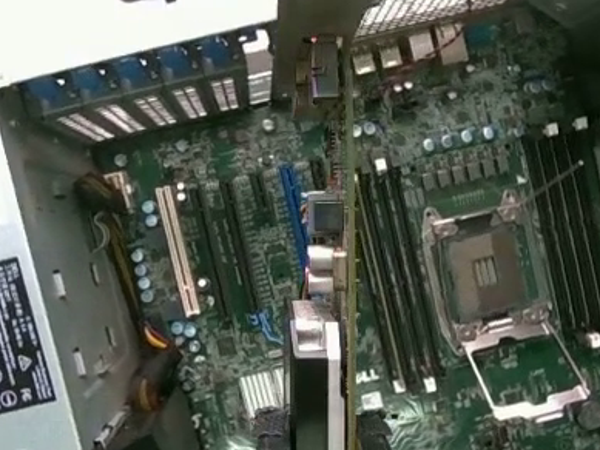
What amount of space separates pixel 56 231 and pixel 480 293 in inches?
10.78

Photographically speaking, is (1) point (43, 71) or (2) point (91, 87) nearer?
(1) point (43, 71)

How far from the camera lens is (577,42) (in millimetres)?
407

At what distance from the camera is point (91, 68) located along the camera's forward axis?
281mm

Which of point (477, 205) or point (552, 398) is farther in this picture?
point (477, 205)

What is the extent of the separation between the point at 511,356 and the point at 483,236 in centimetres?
8.6

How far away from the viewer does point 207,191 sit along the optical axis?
0.405 metres

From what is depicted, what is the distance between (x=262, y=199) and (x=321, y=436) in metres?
0.280

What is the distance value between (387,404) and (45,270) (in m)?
0.248

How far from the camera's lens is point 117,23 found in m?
0.255

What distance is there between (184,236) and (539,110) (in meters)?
0.254

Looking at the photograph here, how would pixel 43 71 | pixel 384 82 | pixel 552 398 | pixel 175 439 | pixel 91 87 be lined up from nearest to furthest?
pixel 43 71
pixel 91 87
pixel 175 439
pixel 552 398
pixel 384 82

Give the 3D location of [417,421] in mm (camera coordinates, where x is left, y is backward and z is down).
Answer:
(-81, -414, 135)

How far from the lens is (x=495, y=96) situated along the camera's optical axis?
418mm

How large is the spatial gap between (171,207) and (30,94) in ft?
0.403

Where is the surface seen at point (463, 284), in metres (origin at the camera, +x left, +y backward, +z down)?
(-0.111, -0.414, 0.041)

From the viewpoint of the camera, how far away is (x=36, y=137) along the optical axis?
300mm

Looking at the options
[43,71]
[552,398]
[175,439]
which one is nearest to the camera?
[43,71]

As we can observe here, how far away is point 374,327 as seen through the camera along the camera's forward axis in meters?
0.412

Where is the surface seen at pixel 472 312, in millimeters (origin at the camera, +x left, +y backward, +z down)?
(-118, -414, 60)

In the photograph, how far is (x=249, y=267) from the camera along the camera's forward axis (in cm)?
40.3

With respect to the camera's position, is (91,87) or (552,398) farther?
(552,398)

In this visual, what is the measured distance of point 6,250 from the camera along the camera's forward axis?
256 mm
